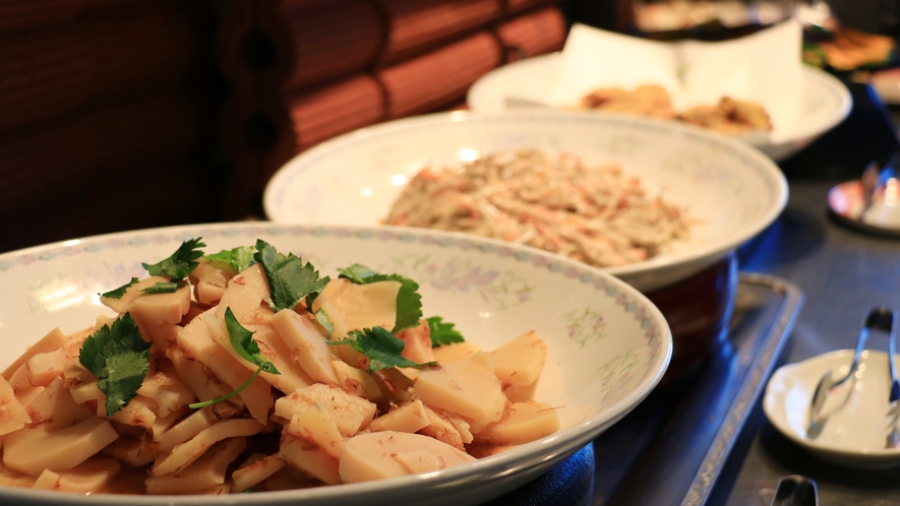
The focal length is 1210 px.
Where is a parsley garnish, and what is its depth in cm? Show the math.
Position in the image: (379, 349)
Edge pixels: (331, 341), (435, 365)
Span in pixels = sqrt((435 - 331)**2 + (365 - 341)**2) = 107 px
Physical span ~ 5.2 cm
Distance from the camera = focal length * physical span / span in pixels = 1210 * 5.2 / 107 = 58.8 cm
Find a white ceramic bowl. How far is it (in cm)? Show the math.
Position in the image: (593, 138)
Edge pixels: (288, 163), (784, 187)
Span in pixels = sqrt((784 - 288)**2 + (187 - 163)**2) = 497 px
Physical span ~ 37.5 cm
Distance from the camera = focal length * physical span / span in pixels = 1210 * 37.5 / 497 = 91.3 cm
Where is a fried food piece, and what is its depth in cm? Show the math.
Position in the image: (631, 101)
Edge pixels: (582, 99), (671, 103)
Span in pixels = sqrt((671 - 582)**2 + (103 - 99)**2) = 89 px
Physical span ~ 8.3 cm
Distance from the camera = focal length * physical span / span in pixels = 1210 * 8.3 / 89 = 112.8 cm
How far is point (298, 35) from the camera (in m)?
0.94
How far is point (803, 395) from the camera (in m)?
0.70
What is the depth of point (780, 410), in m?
0.69
